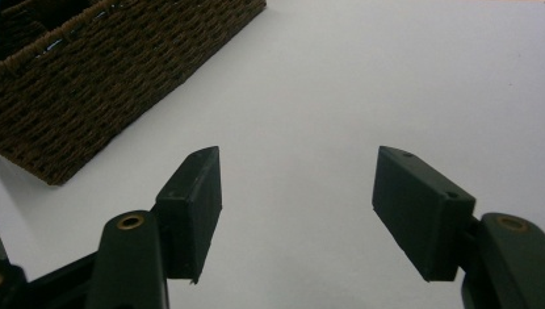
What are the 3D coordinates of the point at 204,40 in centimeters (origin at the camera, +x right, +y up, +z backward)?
(-8.9, 14.9, -37.1)

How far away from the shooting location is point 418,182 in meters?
0.079

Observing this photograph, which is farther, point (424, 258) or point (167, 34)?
point (167, 34)

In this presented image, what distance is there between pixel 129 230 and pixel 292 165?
0.189 m

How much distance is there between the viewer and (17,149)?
0.271 metres

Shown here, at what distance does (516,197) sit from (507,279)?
0.170 meters

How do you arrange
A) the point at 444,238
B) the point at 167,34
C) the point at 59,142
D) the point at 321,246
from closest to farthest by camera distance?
the point at 444,238, the point at 321,246, the point at 59,142, the point at 167,34

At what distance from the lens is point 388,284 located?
17.2cm

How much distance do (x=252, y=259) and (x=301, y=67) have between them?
0.215 meters

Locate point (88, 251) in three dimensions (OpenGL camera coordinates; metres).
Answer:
(-0.162, -0.086, -0.249)

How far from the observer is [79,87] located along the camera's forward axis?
0.950 ft

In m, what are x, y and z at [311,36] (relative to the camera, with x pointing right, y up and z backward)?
(0.049, 0.147, -0.355)

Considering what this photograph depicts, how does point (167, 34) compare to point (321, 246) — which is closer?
point (321, 246)

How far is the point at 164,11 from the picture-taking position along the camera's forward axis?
323 millimetres

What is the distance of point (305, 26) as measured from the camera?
37.2 centimetres

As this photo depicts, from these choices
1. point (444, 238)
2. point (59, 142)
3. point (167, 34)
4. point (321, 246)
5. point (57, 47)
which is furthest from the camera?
point (167, 34)

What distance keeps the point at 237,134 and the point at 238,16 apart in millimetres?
207

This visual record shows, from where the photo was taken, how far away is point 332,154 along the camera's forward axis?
0.240m

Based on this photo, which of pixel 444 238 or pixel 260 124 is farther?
pixel 260 124

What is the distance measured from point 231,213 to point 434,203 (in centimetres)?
18.1

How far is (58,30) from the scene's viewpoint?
26.1cm

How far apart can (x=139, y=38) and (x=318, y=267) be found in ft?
0.975

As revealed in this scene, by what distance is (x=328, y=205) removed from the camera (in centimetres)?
21.4
